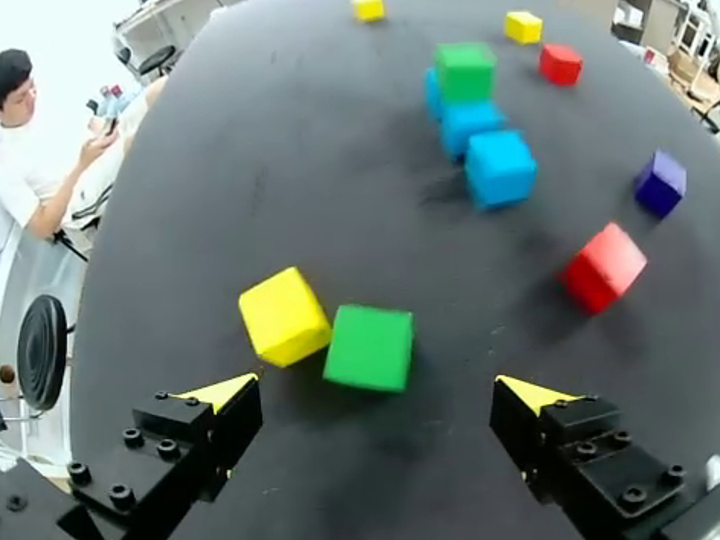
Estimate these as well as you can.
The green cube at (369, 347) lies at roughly 12.4 cm from the camera.
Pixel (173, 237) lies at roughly 20.6 cm from the camera.
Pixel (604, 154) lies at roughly 18.0 cm from the camera.
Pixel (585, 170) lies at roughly 17.7 cm from the camera.
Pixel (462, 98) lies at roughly 17.2 cm from the camera.
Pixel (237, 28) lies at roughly 39.9 cm from the camera.
